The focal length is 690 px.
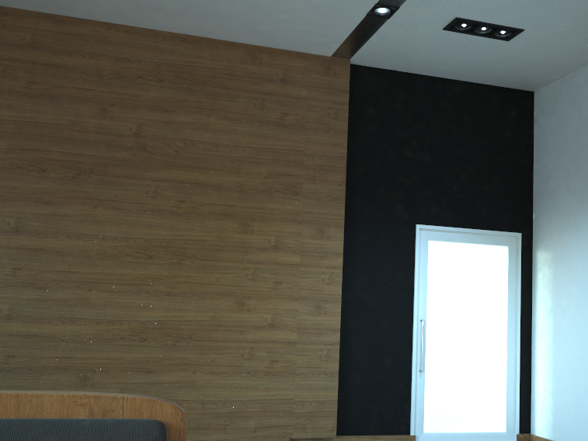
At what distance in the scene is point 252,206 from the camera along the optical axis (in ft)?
20.8

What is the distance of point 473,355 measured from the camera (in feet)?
22.5

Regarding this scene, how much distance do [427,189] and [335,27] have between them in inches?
74.4

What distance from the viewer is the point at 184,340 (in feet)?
19.8

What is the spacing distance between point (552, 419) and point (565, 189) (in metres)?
2.26

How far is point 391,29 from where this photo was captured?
601 centimetres

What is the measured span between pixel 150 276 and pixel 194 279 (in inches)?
15.0

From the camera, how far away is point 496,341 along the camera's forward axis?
22.7ft

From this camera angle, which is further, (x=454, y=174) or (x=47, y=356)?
(x=454, y=174)

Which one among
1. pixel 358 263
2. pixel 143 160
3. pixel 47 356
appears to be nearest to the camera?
pixel 47 356

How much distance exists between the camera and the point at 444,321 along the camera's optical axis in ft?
22.4

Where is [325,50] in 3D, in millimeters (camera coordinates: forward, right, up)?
(6577, 304, 1604)

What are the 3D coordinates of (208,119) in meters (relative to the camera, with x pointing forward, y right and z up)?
(6.34, -0.77, 0.92)

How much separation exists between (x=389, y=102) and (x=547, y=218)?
201 cm

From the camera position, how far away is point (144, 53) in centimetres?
627

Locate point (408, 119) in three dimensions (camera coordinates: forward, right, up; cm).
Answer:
(696, 116, 102)

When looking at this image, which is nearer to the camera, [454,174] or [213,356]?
[213,356]

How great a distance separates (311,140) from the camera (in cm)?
656

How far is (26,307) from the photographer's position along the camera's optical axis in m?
5.76

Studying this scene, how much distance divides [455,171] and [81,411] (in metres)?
6.65

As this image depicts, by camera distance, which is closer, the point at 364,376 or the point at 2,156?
the point at 2,156

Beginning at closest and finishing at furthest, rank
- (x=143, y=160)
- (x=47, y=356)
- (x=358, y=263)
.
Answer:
(x=47, y=356)
(x=143, y=160)
(x=358, y=263)

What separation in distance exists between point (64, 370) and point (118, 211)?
1410mm
